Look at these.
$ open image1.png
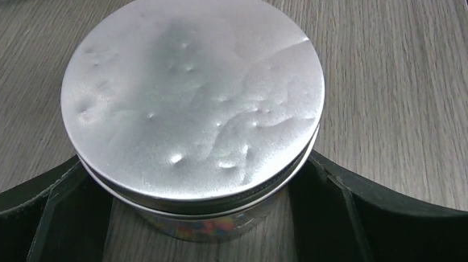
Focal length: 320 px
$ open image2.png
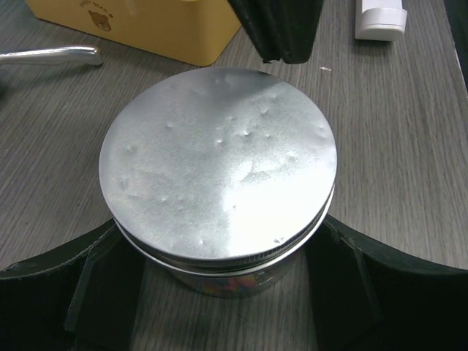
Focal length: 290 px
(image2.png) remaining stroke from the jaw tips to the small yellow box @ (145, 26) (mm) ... 137
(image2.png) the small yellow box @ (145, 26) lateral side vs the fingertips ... left
